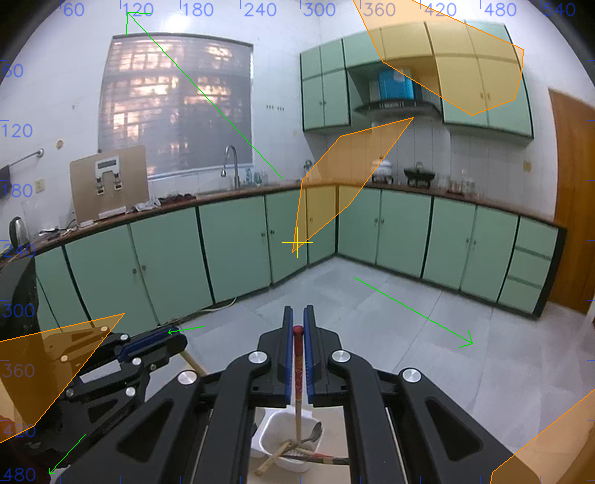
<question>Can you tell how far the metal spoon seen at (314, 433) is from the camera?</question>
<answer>~0.7 feet</answer>
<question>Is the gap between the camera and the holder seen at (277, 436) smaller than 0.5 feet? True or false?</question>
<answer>False</answer>
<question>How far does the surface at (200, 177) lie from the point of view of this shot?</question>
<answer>~5.7 feet</answer>
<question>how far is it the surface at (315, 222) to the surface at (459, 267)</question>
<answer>~4.3 feet</answer>
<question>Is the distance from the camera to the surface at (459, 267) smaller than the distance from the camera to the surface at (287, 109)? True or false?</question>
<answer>True</answer>
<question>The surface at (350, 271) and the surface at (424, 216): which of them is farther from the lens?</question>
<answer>The surface at (350, 271)</answer>
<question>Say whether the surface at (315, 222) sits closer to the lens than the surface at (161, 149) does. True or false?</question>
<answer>False</answer>
